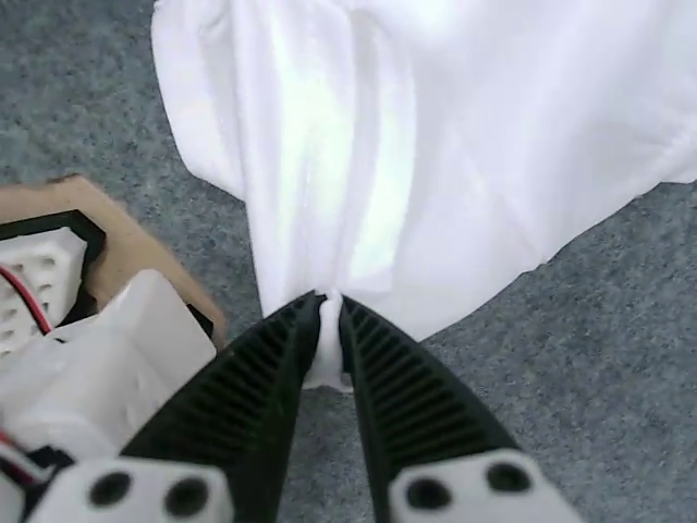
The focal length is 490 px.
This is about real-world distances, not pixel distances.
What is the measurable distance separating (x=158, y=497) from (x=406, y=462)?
39mm

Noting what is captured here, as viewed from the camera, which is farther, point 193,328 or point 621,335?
point 621,335

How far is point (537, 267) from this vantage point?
0.693ft

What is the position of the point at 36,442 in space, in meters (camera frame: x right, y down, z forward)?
(-0.055, 0.034, 0.089)

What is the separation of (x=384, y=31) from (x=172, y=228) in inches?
3.98

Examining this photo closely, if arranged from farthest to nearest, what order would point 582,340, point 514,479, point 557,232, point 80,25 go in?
point 582,340
point 557,232
point 80,25
point 514,479

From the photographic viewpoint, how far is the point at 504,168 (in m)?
0.187

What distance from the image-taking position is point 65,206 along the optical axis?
17.5cm

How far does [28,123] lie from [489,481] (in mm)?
170

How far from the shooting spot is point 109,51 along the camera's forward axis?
157mm

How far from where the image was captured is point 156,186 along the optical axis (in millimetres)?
176

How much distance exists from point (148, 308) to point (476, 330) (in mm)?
144

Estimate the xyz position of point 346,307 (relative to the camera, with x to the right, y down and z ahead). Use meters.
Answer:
(0.001, 0.015, 0.133)

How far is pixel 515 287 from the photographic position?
0.216 meters

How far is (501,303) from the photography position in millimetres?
218

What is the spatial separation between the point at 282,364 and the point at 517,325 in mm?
150

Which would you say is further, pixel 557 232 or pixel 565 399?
pixel 565 399

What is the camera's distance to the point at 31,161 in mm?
167

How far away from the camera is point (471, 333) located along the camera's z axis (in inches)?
8.78

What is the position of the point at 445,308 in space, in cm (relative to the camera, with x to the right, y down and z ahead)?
(4.1, 2.2, 19.7)

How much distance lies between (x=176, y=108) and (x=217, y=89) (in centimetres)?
1.5

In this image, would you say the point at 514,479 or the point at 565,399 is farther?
the point at 565,399

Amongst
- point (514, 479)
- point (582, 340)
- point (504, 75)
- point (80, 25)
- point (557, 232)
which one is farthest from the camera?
point (582, 340)
